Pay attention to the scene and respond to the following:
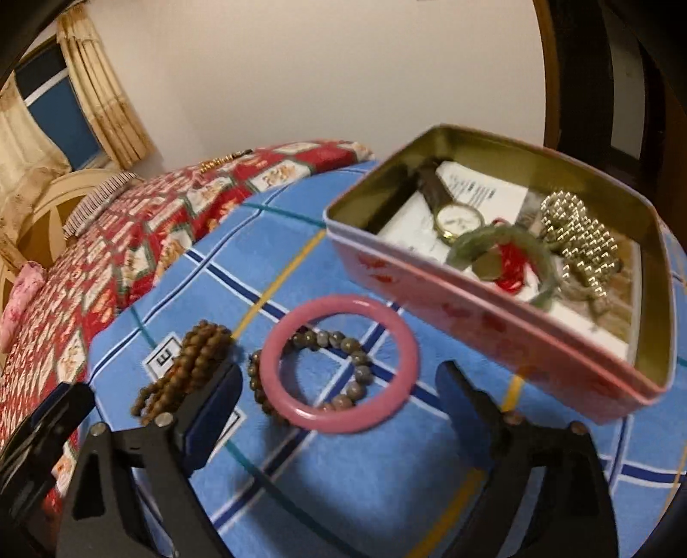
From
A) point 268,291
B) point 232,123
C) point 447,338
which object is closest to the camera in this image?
point 447,338

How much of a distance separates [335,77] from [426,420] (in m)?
1.397

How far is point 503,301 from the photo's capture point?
0.082 metres

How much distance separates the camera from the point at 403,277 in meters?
0.121

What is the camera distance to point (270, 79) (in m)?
1.082

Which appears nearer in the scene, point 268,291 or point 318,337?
point 318,337

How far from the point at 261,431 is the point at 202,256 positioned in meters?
0.165

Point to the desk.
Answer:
(378, 464)

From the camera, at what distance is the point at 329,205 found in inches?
5.61

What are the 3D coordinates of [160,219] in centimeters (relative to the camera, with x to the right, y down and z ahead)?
(-28.6, -12.0, 35.0)

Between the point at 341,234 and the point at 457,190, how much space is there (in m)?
0.121

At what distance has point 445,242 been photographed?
6.31 inches

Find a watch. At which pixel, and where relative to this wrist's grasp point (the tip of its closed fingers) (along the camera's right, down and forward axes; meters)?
[457, 220], offset (0.079, -0.084, 0.026)

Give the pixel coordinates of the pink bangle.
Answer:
(339, 361)

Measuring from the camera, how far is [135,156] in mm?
1338

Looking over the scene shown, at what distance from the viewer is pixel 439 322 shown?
0.410 feet

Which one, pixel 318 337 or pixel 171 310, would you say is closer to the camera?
pixel 318 337

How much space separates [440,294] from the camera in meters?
0.108

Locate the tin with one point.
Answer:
(494, 309)

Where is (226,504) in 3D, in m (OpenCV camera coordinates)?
(-0.056, 0.107, 0.092)

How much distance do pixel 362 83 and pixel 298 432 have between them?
1345mm
